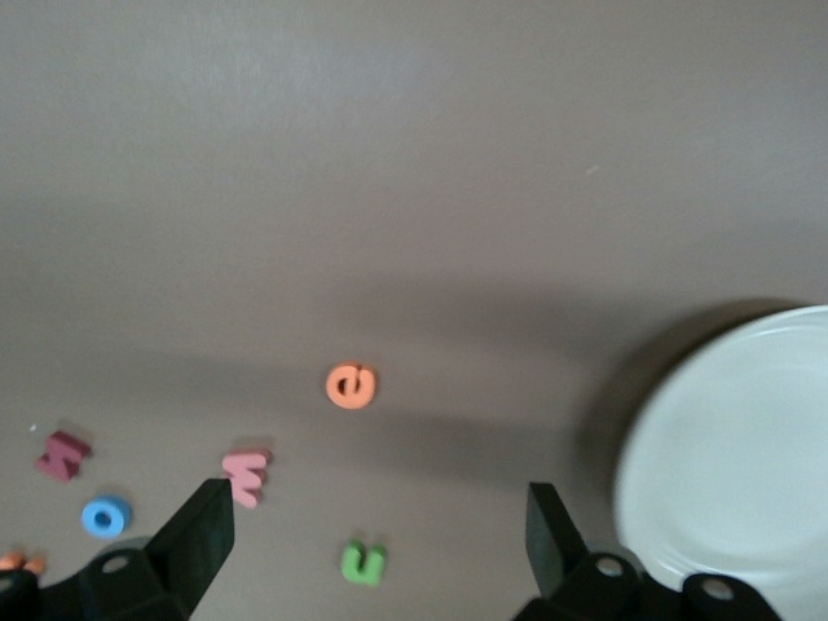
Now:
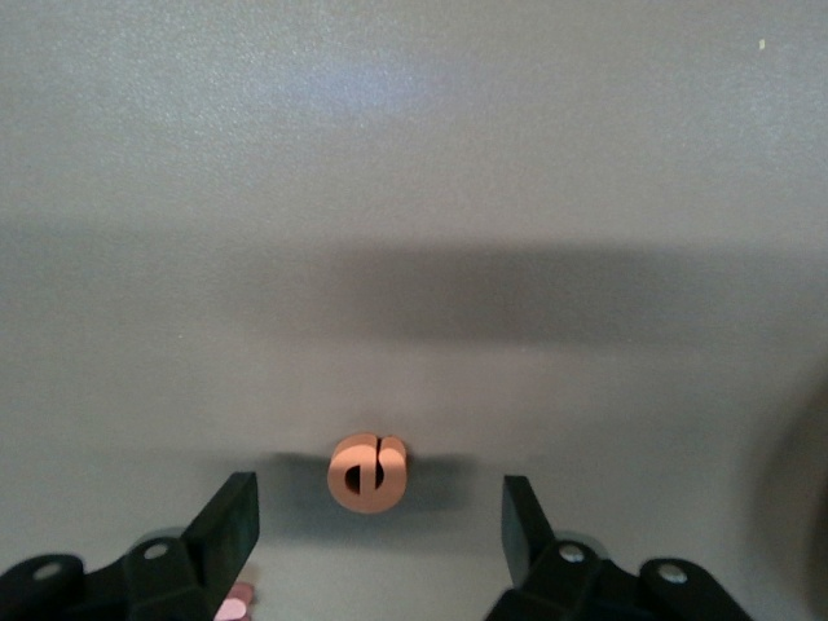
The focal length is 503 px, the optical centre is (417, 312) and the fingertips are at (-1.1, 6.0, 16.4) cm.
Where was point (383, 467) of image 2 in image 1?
[360, 380]
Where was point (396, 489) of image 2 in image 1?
[367, 394]
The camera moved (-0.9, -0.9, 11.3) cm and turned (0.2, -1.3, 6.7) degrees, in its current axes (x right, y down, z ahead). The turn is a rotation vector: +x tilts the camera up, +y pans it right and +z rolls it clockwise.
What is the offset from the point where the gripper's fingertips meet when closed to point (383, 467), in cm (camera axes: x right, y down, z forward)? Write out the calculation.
Same point in image 1: (360, 380)
Lens distortion: small
With the camera's turn undone = (360, 380) rotated by (-0.2, 1.3, -6.7) degrees = (380, 387)
Disparity in y = 387 - 467 = -80 px
Pixels from centre = 387 - 312 = 75 px
Depth = (focal length * move down - pixels from centre * move ahead) / disparity = (503 * (-0.9) - 75 * 11.3) / (-80) = (-452.7 - 847.5) / (-80) = -1300.2 / (-80) = 16.3 cm
Right of the camera = (x - centre x) * depth / focal length = (383 - 417) * 16.3 / 503 = -1.1 cm
Down from the camera = (y - centre y) * depth / focal length = (467 - 312) * 16.3 / 503 = 5.0 cm
Offset = (right, down, depth) - fingertips = (-1.1, 5.0, 16.3) - (-1.1, 6.0, 16.4) = (0.0, -1.0, -0.1) cm
Between the fingers? yes
